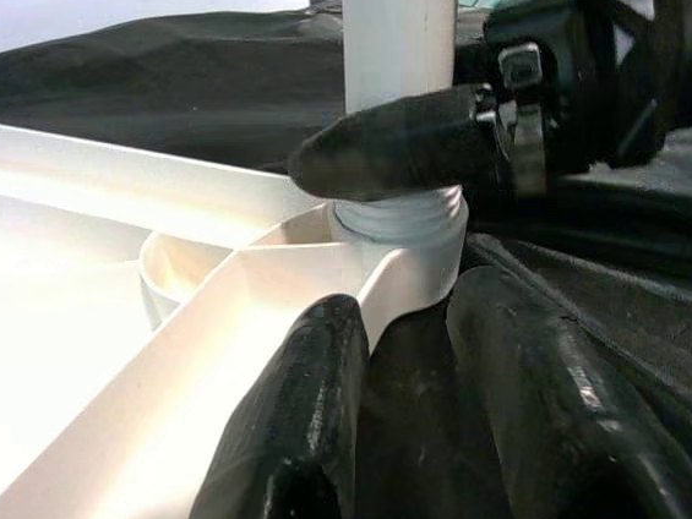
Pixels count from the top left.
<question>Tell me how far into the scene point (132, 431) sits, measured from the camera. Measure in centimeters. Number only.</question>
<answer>11.4</answer>
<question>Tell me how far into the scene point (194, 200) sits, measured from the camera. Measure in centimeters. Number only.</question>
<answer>19.9</answer>
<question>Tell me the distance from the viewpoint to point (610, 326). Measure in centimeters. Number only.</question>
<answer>16.2</answer>
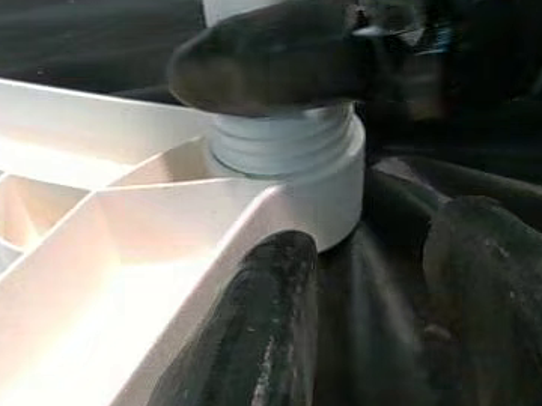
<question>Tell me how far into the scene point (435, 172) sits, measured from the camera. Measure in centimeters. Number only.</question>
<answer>20.0</answer>
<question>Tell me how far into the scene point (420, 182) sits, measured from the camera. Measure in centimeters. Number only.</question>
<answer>19.5</answer>
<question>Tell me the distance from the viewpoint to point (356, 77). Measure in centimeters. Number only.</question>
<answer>13.1</answer>
